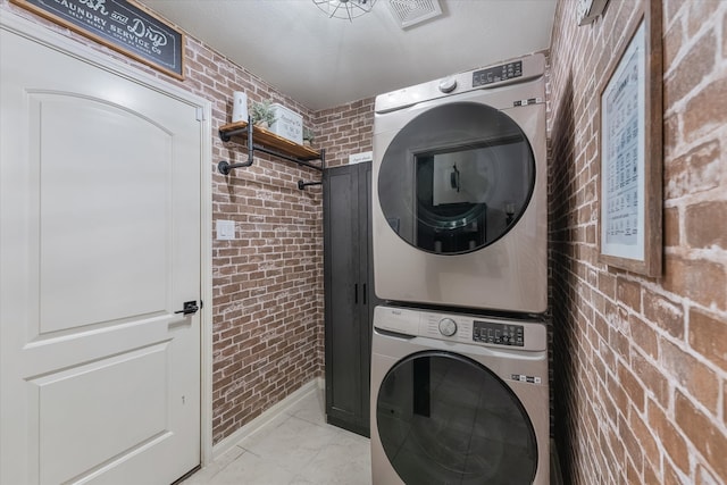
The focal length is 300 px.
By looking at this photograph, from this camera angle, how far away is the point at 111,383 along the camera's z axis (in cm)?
152

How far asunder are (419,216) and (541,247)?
1.62 ft

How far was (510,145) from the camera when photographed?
46.0 inches

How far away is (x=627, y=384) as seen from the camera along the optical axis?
2.29ft

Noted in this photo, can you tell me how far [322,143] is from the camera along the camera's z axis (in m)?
3.02

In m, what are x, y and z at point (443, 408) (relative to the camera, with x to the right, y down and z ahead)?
(0.35, 0.72, 1.27)

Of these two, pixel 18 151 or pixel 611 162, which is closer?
pixel 611 162

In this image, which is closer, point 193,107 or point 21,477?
point 21,477

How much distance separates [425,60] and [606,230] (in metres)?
1.92

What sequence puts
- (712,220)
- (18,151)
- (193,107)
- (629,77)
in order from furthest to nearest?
(193,107) → (18,151) → (629,77) → (712,220)

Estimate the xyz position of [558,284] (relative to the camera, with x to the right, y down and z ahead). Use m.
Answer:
(1.19, 0.26, 1.80)

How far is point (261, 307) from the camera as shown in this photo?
235 centimetres

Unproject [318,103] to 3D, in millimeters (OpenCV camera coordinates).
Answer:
(-438, -1353, 2883)

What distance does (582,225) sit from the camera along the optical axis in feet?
3.78

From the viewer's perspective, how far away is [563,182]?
1543mm

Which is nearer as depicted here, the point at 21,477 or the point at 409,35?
the point at 21,477

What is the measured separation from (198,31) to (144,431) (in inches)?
94.3

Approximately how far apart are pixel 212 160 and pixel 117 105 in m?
0.55

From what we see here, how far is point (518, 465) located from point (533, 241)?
34.0 inches

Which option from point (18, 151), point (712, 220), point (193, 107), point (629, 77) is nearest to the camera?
point (712, 220)

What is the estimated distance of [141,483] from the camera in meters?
1.62

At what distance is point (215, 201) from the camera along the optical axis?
6.61 ft

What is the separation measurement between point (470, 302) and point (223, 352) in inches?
68.0
